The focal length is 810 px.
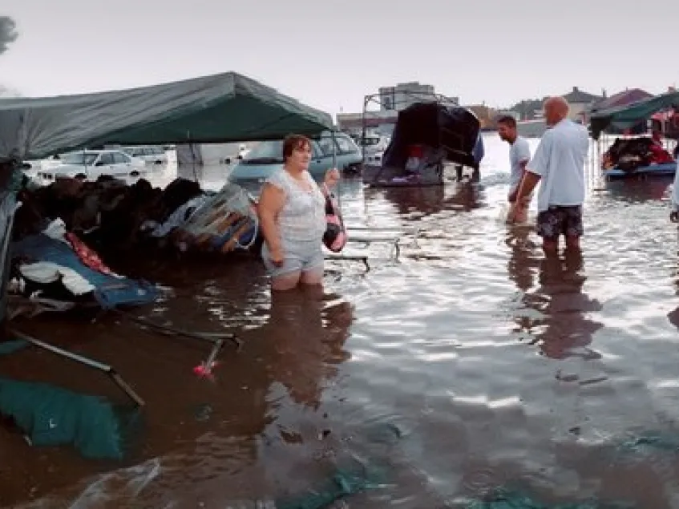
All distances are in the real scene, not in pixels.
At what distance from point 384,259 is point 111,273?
358cm

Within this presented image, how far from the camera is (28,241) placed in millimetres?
7540

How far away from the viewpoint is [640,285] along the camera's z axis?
765 centimetres

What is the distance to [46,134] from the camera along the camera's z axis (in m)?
6.28

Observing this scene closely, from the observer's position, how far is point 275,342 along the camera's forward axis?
20.7 ft

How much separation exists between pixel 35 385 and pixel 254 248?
5448mm

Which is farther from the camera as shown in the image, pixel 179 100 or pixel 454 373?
pixel 179 100

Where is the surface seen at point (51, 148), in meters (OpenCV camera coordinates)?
(-2.19, -0.80, 6.15)

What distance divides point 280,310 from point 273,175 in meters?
1.21

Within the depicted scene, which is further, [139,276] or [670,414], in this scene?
[139,276]

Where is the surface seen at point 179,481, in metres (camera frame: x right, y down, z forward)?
(-0.79, 1.12, 3.99)

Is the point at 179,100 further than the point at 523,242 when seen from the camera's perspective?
No

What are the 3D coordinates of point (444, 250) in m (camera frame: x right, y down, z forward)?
(1.35, -0.05, 10.35)

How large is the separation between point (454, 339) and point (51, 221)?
418 cm

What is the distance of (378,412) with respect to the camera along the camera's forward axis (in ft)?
15.6

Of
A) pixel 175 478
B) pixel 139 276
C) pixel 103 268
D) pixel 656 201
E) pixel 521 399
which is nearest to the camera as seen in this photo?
pixel 175 478

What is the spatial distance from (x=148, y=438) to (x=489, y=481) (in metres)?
1.90

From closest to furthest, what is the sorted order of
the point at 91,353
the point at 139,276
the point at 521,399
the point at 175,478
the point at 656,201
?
the point at 175,478 < the point at 521,399 < the point at 91,353 < the point at 139,276 < the point at 656,201

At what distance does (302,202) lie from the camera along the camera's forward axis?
23.5ft

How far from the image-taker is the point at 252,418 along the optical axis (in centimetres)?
479

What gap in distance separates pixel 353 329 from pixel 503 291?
1.85m

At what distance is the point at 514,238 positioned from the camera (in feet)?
36.0

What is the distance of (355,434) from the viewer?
14.7ft
